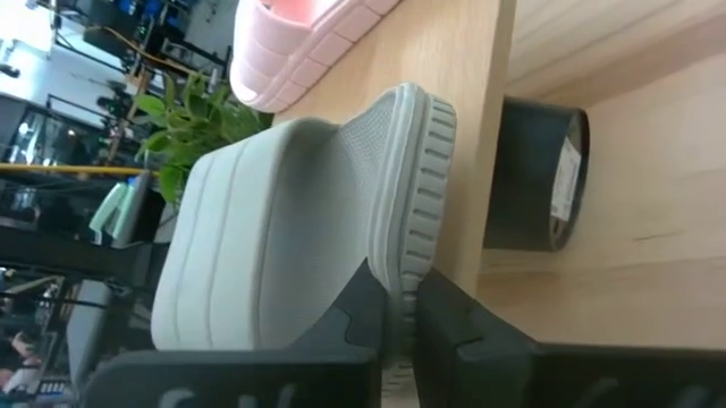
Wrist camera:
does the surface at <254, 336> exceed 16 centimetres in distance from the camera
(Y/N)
N
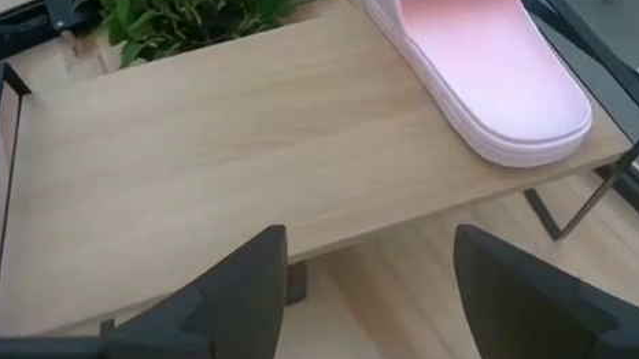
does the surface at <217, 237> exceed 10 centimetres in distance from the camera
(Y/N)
Y
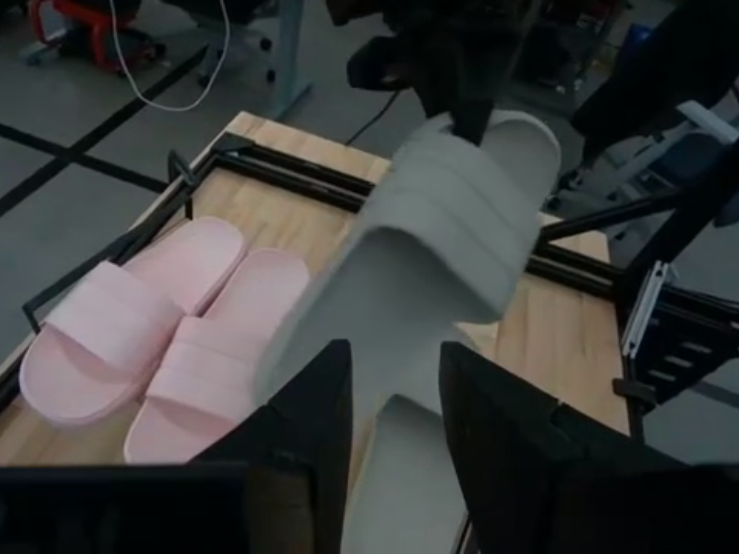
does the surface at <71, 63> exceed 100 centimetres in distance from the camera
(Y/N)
Y
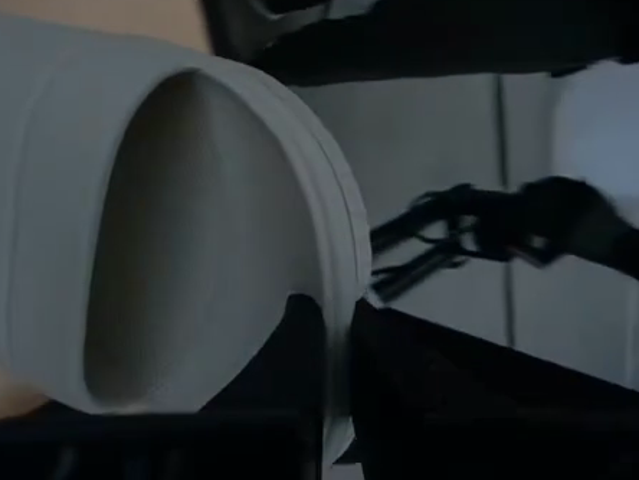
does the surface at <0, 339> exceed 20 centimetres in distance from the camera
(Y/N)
N
